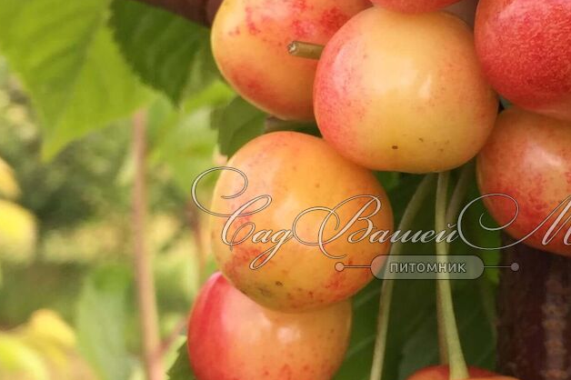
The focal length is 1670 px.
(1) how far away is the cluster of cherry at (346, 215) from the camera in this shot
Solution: Looks like 8.9in.
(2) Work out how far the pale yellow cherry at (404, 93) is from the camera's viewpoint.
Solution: Depth: 8.4in.
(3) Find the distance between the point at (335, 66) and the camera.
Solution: 8.7in from the camera.
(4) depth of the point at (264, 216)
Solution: It's 8.8in away.
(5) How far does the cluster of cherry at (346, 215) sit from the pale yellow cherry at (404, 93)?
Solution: About 0.8in, straight-line.
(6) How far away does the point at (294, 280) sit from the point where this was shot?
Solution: It's roughly 8.9in from the lens.
